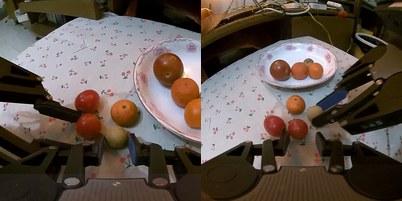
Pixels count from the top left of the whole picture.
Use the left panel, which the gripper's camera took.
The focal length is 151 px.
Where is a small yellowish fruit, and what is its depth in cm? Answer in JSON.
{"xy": [117, 136], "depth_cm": 14.5}
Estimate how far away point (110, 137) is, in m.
0.147
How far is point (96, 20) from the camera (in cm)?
36.3
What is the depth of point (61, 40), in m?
0.314
